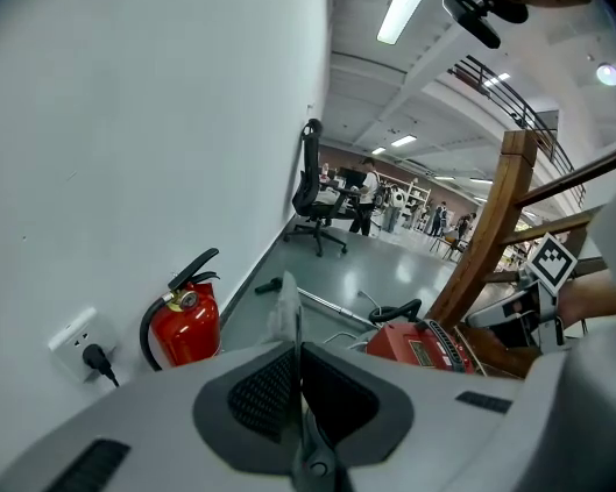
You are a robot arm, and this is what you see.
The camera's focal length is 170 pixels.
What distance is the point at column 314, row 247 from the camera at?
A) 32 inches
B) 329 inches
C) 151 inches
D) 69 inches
D
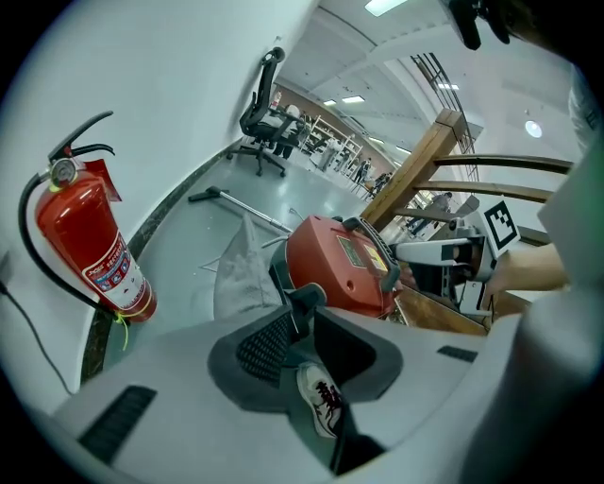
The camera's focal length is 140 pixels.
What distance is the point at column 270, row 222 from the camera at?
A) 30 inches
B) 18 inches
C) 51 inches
A
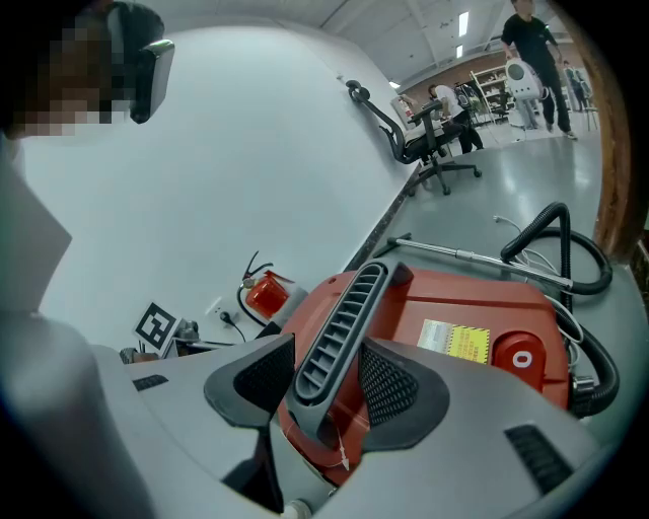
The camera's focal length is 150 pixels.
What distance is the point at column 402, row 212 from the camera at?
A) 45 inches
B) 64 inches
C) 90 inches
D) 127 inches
A
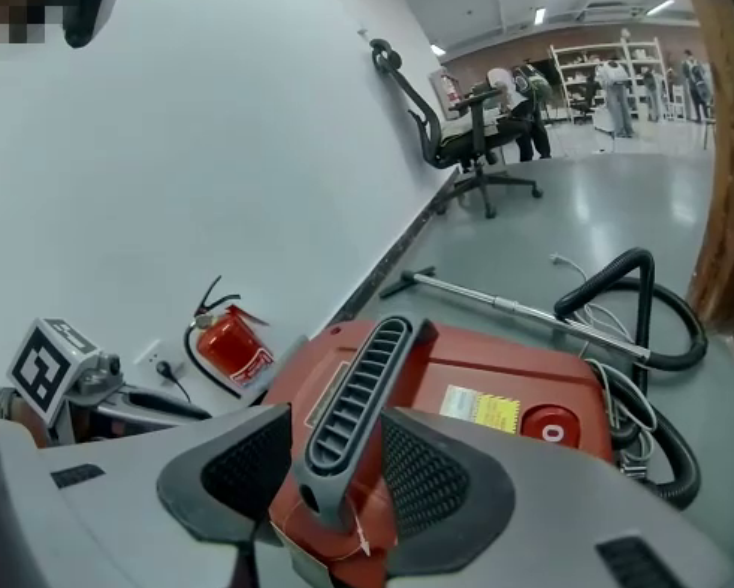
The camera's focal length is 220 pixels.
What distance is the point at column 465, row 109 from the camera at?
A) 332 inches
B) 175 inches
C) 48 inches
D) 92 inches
C
